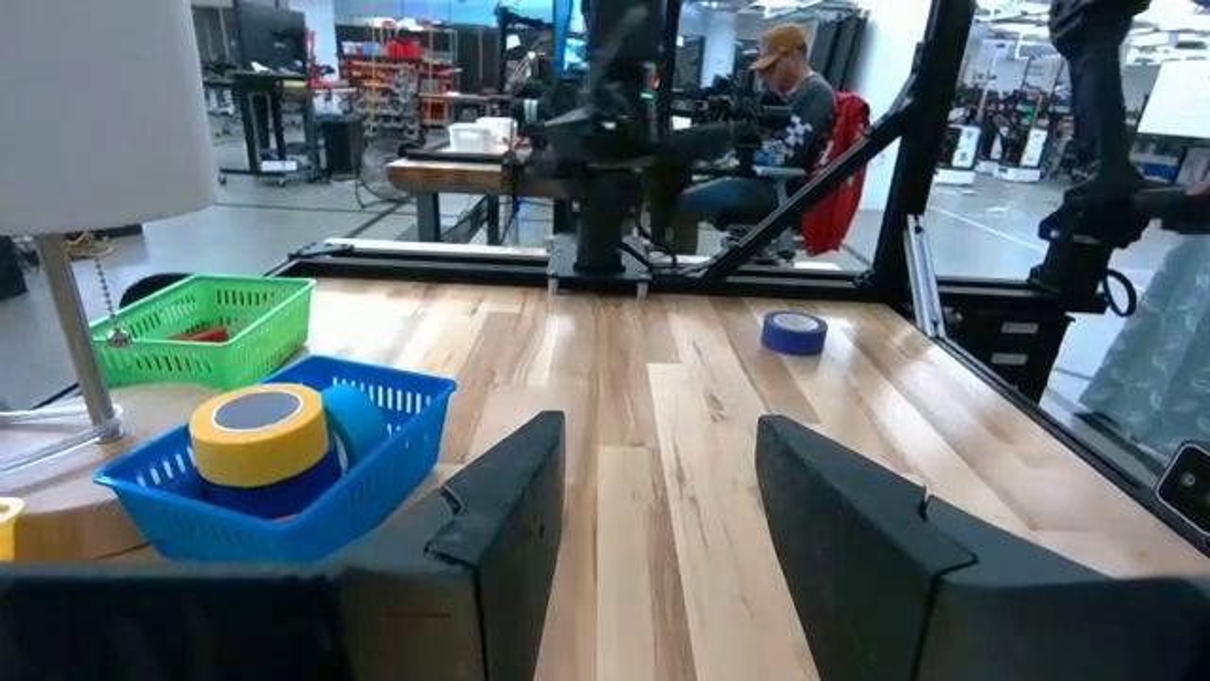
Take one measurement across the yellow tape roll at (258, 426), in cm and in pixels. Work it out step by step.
Physical size ≈ 5.2 cm
Opposite edges: (250, 388), (268, 485)
Size in the image = √((268 - 250)² + (485 - 388)²) = 99 px
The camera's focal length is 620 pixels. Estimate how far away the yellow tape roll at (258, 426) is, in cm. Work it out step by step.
Distance from the camera = focal length × physical size / size in the image = 620 × 5.2 / 99 = 32.6 cm
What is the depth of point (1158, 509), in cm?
42.5
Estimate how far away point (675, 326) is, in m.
0.66
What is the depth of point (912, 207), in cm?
76.1
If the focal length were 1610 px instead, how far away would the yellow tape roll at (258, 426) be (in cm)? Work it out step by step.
Distance from the camera = focal length × physical size / size in the image = 1610 × 5.2 / 99 = 84.6 cm
